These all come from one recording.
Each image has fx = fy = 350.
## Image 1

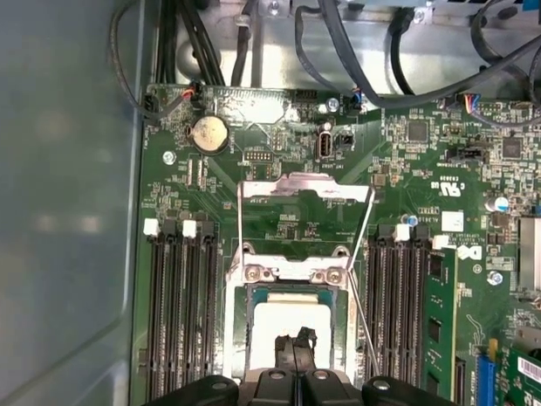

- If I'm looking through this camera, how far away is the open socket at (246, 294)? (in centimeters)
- 19.9 centimetres
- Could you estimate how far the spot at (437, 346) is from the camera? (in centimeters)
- 18.2 centimetres
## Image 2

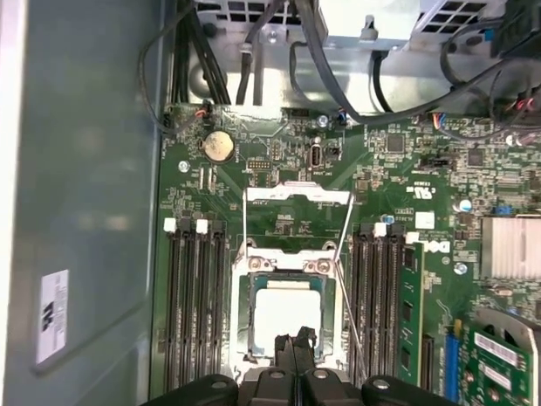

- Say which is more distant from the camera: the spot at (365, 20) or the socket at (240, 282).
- The socket at (240, 282)
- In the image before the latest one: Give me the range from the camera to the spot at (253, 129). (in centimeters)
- 20.5 centimetres
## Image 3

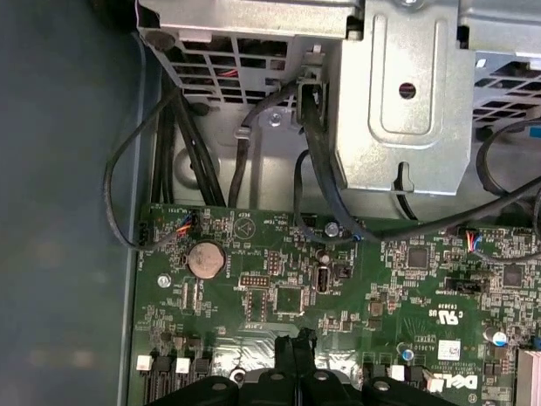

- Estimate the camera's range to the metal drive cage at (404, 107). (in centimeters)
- 12.1 centimetres
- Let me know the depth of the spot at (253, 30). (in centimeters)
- 12.4 centimetres
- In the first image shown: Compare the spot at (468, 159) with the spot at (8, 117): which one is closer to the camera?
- The spot at (8, 117)
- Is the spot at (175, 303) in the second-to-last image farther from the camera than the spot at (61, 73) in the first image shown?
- Yes
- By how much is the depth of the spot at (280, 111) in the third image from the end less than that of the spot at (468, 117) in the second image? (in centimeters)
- 4.0 centimetres
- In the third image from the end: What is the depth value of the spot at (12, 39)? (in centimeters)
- 10.2 centimetres
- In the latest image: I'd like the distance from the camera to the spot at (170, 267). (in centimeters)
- 20.0 centimetres
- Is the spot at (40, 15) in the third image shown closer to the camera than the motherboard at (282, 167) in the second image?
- Yes
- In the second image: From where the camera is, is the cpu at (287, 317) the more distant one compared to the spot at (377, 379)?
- Yes
